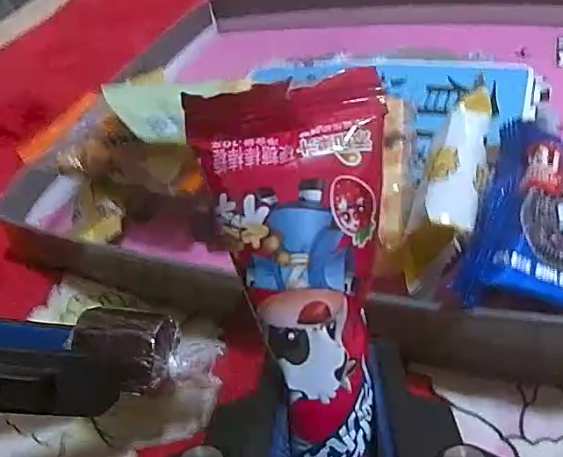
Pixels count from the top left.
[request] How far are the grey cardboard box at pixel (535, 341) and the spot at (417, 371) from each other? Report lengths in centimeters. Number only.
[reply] 4.2
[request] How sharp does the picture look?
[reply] Rather soft and slightly blurry
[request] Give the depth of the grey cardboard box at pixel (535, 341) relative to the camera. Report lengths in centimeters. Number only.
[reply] 12.9
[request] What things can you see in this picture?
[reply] A red snack packet held in front of an open box of colourful wrapped treats, with a dark item in a clear wrapper at the left, all over red and patterned cloth.
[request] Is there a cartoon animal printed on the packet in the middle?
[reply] Yes, it shows a black-and-white cow dressed in blue.
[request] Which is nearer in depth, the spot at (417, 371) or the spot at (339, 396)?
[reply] spot at (339, 396)
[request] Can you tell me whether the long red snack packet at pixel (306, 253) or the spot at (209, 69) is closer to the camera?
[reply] long red snack packet at pixel (306, 253)
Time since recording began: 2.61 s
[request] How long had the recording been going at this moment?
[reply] It had been going for 2.61 seconds.
